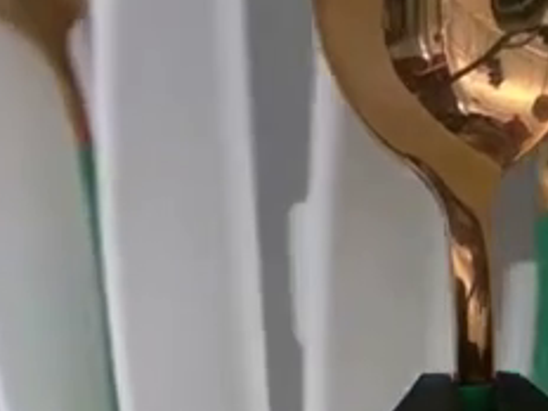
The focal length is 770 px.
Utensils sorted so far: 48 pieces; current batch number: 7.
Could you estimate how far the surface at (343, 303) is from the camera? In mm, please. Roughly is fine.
165 mm.
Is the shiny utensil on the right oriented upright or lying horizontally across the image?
Upright in the image
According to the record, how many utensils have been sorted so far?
A total of 48 pieces have been sorted so far.
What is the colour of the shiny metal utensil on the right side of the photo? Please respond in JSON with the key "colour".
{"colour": "gold"}
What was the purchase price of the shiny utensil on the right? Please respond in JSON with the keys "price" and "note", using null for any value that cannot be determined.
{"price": null, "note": "The price cannot be determined from the photo."}
